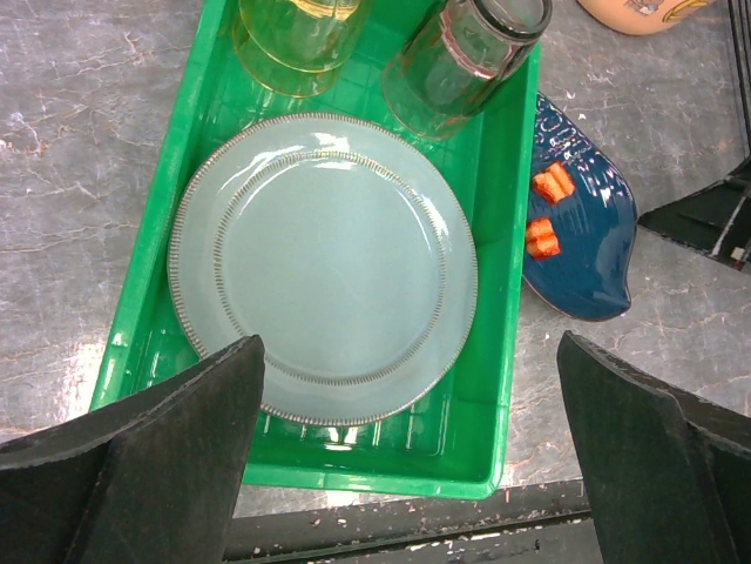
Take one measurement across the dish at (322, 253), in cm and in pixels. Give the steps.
Actual span ≈ 21.8 cm
Opposite edges: (203, 163), (447, 370)
Span in pixels = sqrt((447 - 203)^2 + (370 - 163)^2) = 320 px
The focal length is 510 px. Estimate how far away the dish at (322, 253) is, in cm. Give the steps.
Depth = focal length * actual span / span in pixels = 510 * 21.8 / 320 = 34.7 cm
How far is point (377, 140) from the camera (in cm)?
38.0
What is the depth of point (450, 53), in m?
0.341
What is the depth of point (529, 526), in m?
0.413
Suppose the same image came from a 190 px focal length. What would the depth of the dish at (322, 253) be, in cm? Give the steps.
Depth = focal length * actual span / span in pixels = 190 * 21.8 / 320 = 12.9 cm
